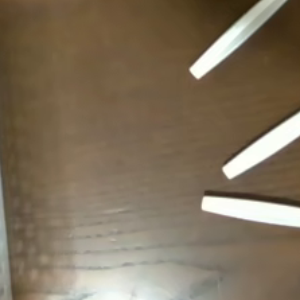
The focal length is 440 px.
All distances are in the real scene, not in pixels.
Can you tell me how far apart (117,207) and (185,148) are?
0.181 feet

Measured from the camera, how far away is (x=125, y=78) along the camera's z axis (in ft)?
0.877

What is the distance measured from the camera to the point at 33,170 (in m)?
0.277

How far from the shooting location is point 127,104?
0.880ft

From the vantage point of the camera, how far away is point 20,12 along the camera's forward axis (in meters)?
0.272

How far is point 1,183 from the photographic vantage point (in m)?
0.280

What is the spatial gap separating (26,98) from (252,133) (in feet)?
0.465

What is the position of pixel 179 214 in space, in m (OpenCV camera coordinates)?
(0.018, 0.039, 0.269)

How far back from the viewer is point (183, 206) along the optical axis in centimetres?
26.9

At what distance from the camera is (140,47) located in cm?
26.5

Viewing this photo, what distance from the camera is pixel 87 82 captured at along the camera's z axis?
27.0 cm

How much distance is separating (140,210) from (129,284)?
0.152 feet

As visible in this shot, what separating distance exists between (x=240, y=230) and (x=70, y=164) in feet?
0.365

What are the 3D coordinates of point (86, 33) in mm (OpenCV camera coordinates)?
(-39, -73, 268)

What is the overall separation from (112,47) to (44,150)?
0.076 m

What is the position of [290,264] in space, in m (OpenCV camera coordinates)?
(0.084, 0.068, 0.265)

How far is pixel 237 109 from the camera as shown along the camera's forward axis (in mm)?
261

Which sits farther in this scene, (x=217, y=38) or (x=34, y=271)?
(x=34, y=271)

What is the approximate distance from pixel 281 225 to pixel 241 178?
3.7 centimetres
